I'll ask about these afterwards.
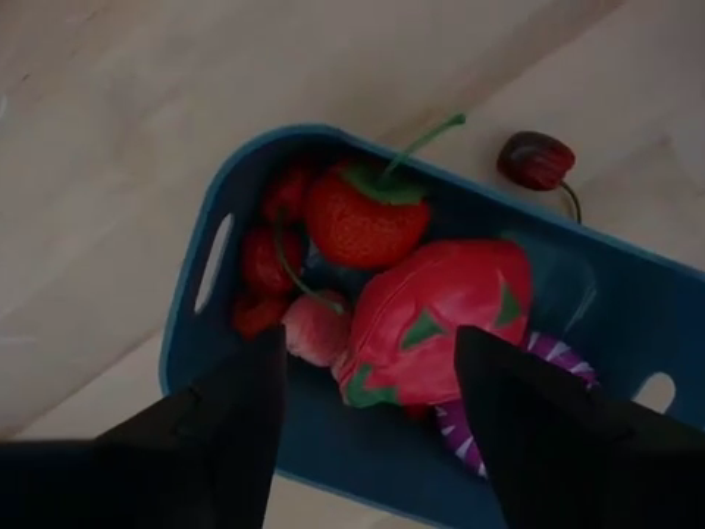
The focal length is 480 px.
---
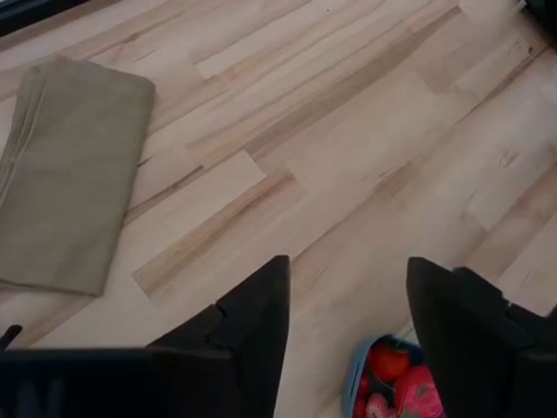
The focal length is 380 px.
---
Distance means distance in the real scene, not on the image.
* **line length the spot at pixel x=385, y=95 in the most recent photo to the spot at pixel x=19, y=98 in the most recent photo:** 421 mm
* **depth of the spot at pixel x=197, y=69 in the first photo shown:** 167 mm
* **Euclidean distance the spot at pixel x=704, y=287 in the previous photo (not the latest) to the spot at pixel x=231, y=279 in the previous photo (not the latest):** 141 mm
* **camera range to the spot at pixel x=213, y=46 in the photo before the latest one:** 165 mm
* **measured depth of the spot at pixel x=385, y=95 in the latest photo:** 496 mm
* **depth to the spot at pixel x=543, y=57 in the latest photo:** 567 mm
